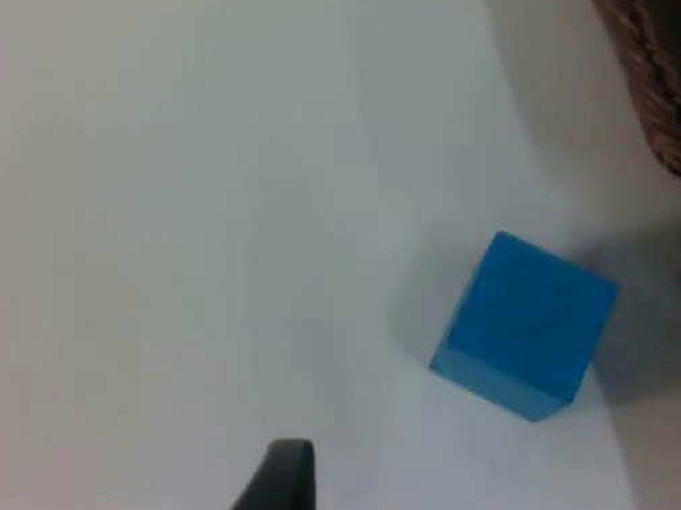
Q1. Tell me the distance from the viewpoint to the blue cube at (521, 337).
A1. The depth of the blue cube at (521, 337) is 29.4 centimetres.

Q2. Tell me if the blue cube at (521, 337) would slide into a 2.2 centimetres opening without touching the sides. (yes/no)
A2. No

